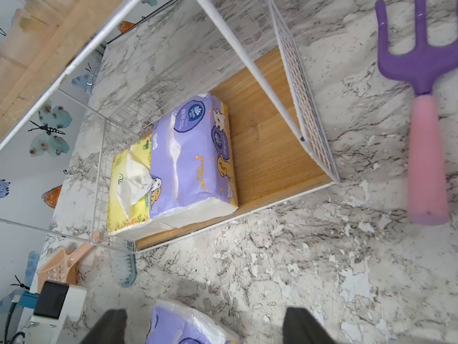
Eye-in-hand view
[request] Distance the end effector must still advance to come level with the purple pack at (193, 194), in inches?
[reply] 7.7 inches along the approach axis.
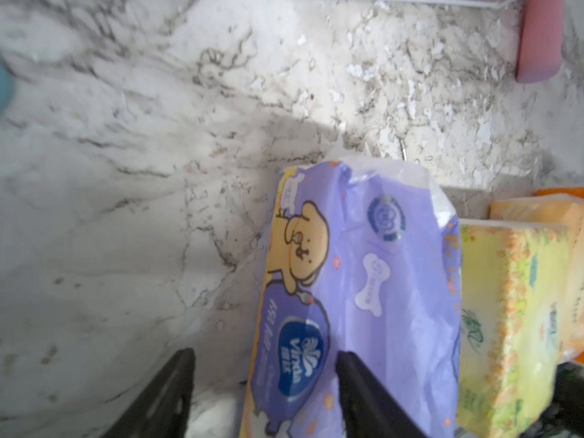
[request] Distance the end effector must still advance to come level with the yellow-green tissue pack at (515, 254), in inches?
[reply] 2.0 inches along the approach axis.
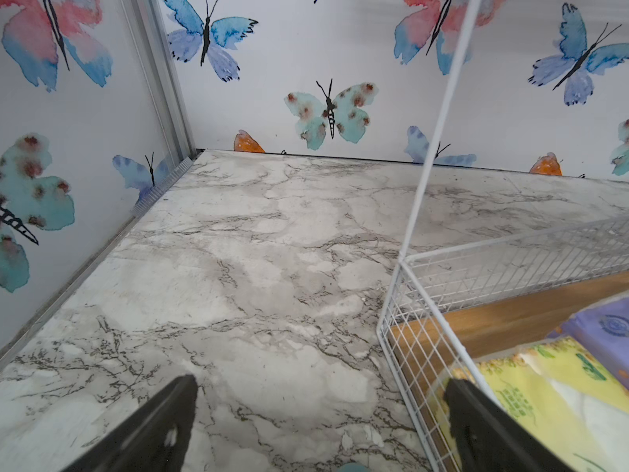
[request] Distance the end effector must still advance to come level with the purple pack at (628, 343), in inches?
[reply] 1.5 inches along the approach axis.
